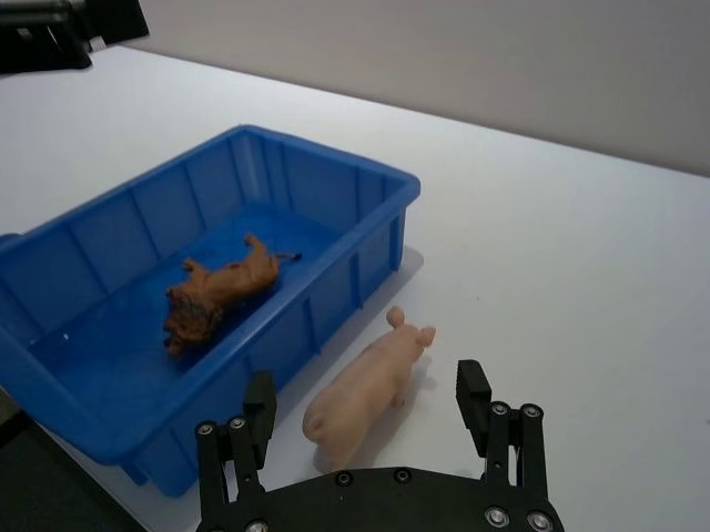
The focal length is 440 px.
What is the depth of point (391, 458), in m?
0.235
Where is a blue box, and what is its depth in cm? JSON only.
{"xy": [87, 366], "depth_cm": 28.0}
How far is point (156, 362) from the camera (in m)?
0.281
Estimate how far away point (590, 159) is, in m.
0.451
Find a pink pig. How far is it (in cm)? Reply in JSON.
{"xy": [338, 418], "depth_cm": 19.2}
